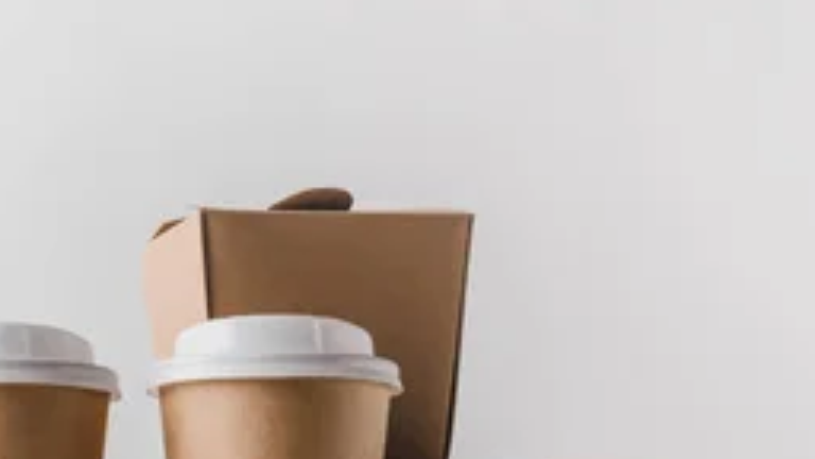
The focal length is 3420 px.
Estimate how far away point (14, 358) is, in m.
1.307
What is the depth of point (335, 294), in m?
1.373
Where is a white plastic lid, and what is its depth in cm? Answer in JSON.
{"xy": [275, 352], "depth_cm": 127.9}
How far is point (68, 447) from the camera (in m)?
1.325
